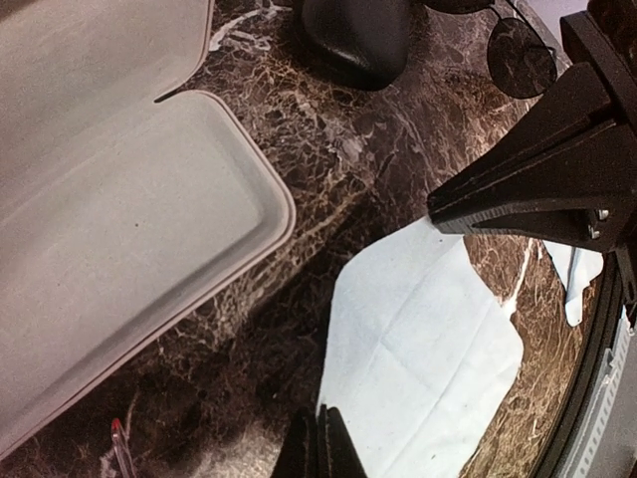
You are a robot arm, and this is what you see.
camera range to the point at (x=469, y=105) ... 199 mm.
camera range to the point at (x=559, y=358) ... 197 mm.
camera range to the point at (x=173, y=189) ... 119 mm.
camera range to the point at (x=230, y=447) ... 112 mm.
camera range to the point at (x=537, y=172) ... 86 mm.
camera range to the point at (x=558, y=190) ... 80 mm.
